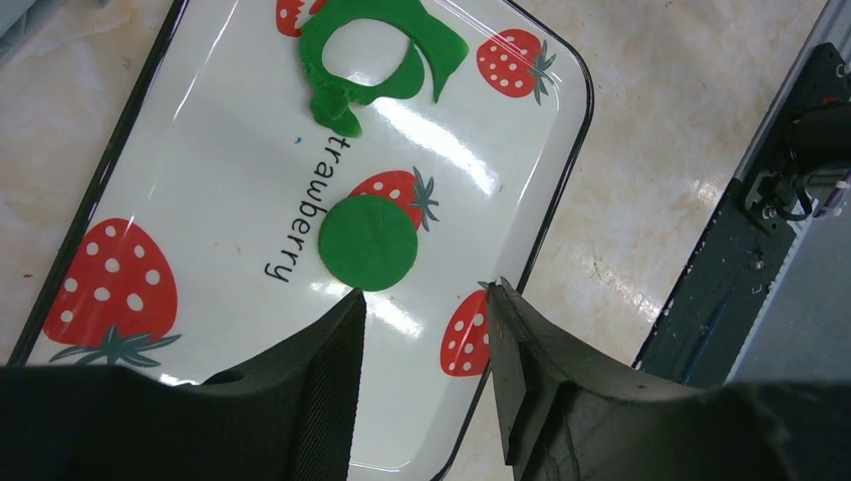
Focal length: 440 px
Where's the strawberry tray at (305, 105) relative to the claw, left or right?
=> left
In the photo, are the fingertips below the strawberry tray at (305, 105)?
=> yes
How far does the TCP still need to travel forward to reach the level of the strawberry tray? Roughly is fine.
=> approx. 0.15 m
